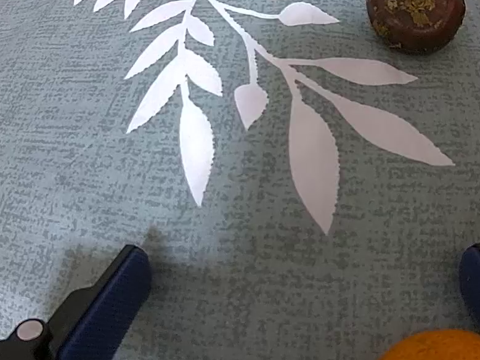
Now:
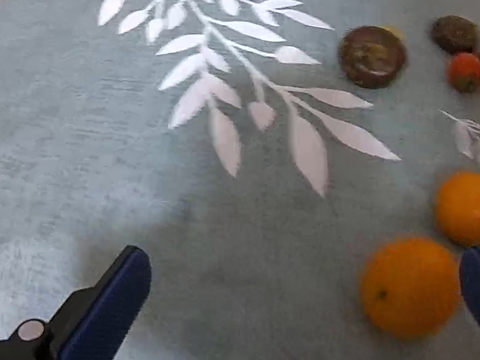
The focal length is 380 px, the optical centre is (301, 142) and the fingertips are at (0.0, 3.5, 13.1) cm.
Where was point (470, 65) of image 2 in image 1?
out of view
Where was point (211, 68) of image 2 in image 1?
[190, 42]
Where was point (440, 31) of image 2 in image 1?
out of view
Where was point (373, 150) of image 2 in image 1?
[411, 150]
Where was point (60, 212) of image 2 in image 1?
out of view
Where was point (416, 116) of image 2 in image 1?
[479, 92]
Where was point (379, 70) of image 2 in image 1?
[423, 26]
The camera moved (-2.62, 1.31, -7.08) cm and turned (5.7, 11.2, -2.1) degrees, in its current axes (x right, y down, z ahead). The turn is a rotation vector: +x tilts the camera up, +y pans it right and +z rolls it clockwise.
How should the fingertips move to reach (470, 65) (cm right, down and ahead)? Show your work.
Match in image 1: out of view, so can't triangulate
Estimated depth ~ 24.5 cm
Right of the camera ~ 11.9 cm
Down from the camera ~ -5.5 cm
Offset = (right, down, depth) - fingertips = (11.9, -5.5, 24.5) - (0.0, 3.5, 13.1) = (11.9, -9.0, 11.4) cm
Would closing now pinch that exact spot? no
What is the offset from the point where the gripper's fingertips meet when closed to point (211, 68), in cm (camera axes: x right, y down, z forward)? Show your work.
Match in image 1: (190, 42)
Lens distortion: small
Without the rotation = (190, 42) rotated by (-5.7, -11.2, 2.1) degrees = (110, 70)
Shift in x = 110 - 211 = -101 px
Pixels from centre = 110 - 301 = -191 px
Depth = (focal length * move right - pixels from centre * move ahead) / shift = (380 * (-2.62) - (-191) * (-7.08)) / (-101) = (-995.6 - 1352.28) / (-101) = -2347.88 / (-101) = 23.2 cm
Right of the camera ~ -5.8 cm
Down from the camera ~ -4.7 cm
Offset = (right, down, depth) - fingertips = (-5.8, -4.7, 23.2) - (0.0, 3.5, 13.1) = (-5.8, -8.2, 10.1) cm
Would closing now pinch that exact spot? no
